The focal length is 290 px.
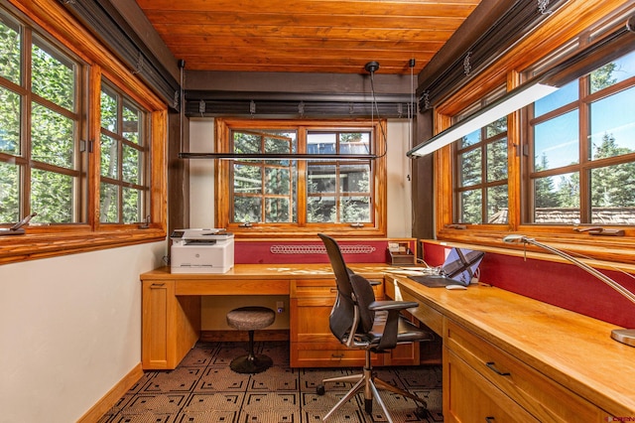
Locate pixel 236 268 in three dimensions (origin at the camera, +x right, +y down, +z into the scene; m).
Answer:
(-0.76, 0.53, 2.70)

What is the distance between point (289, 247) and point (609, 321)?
232cm

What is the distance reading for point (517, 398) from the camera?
1046 millimetres

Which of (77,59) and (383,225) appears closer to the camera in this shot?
(77,59)

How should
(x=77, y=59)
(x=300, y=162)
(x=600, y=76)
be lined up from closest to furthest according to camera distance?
(x=600, y=76) < (x=77, y=59) < (x=300, y=162)

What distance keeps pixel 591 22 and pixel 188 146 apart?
3.22m

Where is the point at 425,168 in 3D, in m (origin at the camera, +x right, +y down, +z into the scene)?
(1.11, -0.44, 2.96)

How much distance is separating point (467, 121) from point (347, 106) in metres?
1.58

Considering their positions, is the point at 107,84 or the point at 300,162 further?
the point at 300,162

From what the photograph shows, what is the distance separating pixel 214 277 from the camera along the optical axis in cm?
238

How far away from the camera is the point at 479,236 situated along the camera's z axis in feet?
7.26

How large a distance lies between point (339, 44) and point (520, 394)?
259 cm

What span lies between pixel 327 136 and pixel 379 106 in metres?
0.63

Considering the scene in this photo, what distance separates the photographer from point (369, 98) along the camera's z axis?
9.78 ft

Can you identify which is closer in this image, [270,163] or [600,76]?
[600,76]

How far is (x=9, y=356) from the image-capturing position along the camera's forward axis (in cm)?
127

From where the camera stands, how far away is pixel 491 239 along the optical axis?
2.08 m

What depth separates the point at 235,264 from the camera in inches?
115

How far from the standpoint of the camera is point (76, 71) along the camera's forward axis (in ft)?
6.07

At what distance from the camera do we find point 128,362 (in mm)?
2172

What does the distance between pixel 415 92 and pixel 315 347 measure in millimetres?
2657

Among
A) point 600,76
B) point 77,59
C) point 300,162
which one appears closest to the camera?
point 600,76

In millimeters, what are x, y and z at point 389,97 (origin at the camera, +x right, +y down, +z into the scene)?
(745, -1176, 2986)
